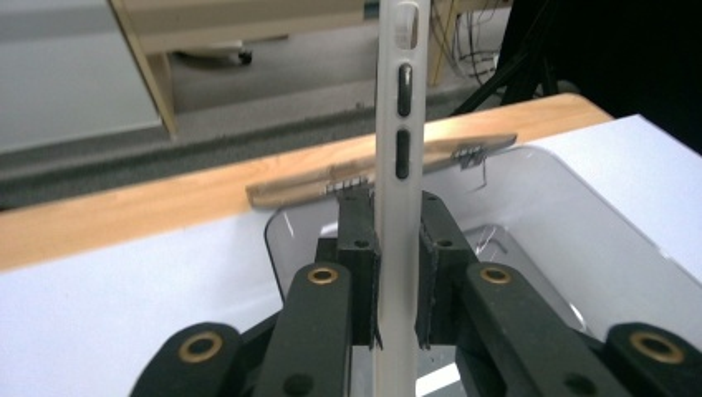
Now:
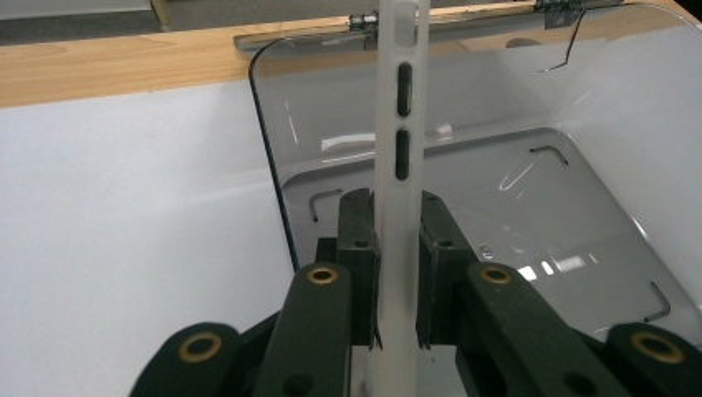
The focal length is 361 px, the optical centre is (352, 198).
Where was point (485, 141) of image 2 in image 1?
hidden
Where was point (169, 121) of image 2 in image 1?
[200, 251]
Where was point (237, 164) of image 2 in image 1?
[253, 280]
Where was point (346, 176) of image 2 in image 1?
hidden
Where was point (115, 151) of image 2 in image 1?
[161, 279]
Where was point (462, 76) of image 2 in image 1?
hidden
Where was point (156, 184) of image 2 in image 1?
[193, 303]
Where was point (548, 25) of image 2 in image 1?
[464, 167]
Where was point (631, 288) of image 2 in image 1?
hidden
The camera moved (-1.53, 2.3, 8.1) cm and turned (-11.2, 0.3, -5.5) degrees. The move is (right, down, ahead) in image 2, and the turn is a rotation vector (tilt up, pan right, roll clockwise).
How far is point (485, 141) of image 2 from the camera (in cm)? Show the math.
Match in image 1: hidden, so can't triangulate
Estimated depth ≈ 26.2 cm
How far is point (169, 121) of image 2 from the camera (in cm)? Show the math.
Match in image 1: (200, 251)
Lens distortion: small
With the camera's turn undone = (200, 251) rotated by (11.2, -0.3, 5.5) degrees = (198, 165)
Shift in y = 165 - 121 = 44 px
Pixels from centre = 165 - 198 = -33 px
Depth = (focal length · move down - pixels from centre · move ahead) / shift = (361 · 2.3 - (-33) · 8.1) / 44 = (830.3 - (-267.3)) / 44 = 1097.6 / 44 = 24.9 cm
